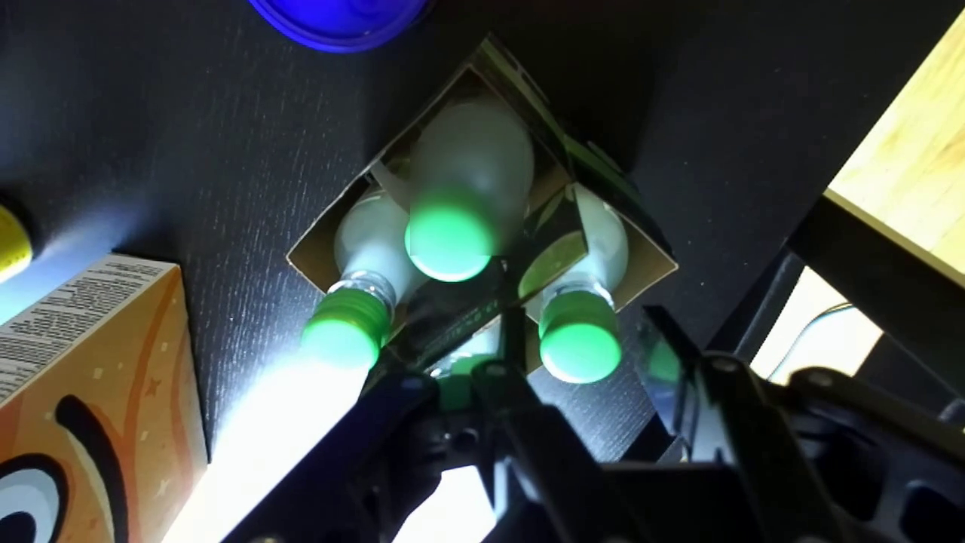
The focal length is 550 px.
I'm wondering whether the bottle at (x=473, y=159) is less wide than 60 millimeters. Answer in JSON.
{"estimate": true}

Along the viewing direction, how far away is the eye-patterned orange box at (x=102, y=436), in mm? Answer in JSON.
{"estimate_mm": 305}

